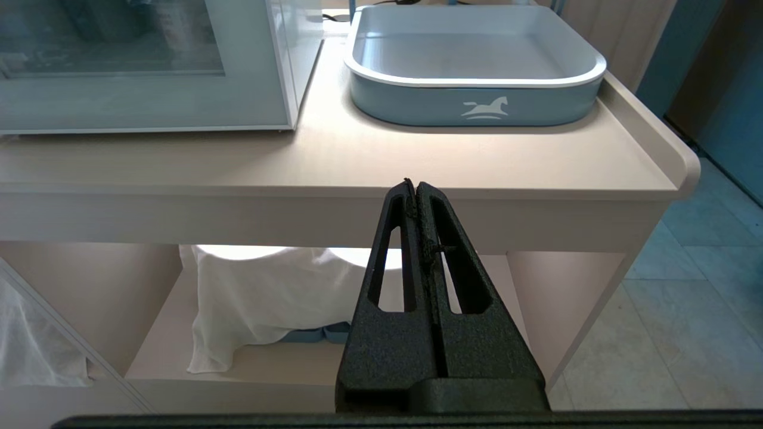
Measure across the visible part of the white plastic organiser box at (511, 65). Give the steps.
Physical size ≈ 32.7 cm
Edge pixels: (347, 65), (605, 65)
Size in pixels = 605 - 347 = 258 px
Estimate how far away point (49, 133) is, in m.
0.455
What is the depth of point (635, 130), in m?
0.463
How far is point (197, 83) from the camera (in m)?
0.421
